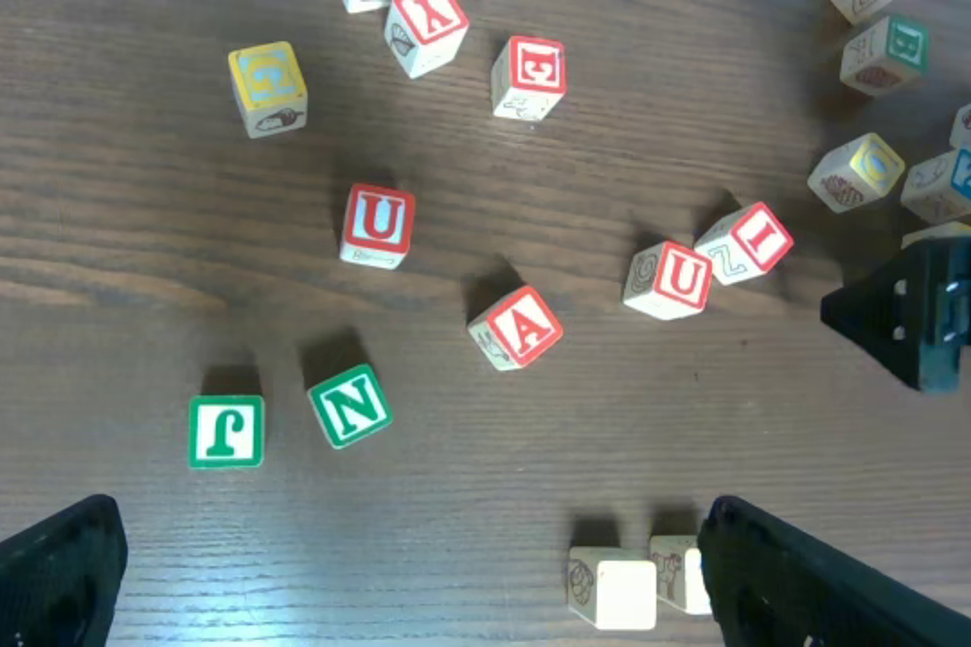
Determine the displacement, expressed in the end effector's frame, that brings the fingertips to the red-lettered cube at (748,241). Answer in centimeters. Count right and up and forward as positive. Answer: [18.3, -2.5, 22.8]
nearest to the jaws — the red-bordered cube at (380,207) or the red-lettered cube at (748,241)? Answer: red-bordered cube
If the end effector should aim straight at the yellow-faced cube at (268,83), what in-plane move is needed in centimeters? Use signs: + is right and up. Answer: [-6.4, 5.4]
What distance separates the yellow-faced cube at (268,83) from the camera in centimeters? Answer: 27.0
